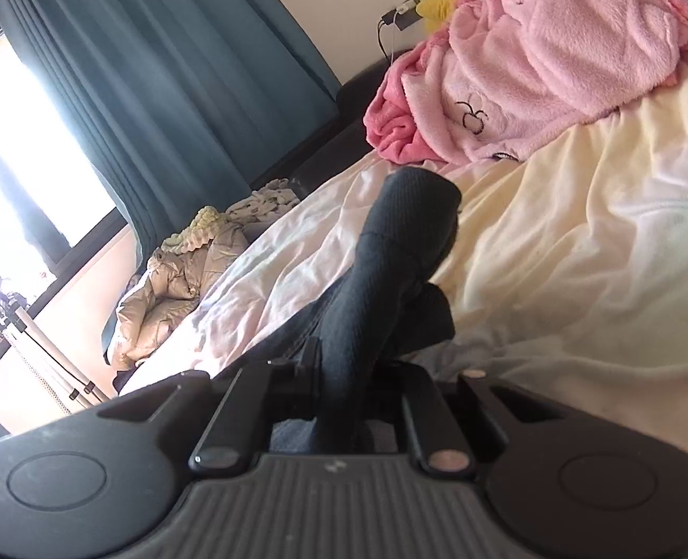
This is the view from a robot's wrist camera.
Prompt: Range to pixel (368, 3)? In feet, please.
Response: 4.0 ft.

Prompt: Calculate the distance from pixel (112, 128) to pixel (83, 197). In feet, please.
Response: 1.3 ft.

Prompt: How far away does pixel (83, 197) sit from the point where this was shot? In feet, please.
Response: 4.8 ft.

Prompt: Please tell me the depth of pixel (112, 128) as seen from the camera. In feet, please.
Response: 4.2 ft.

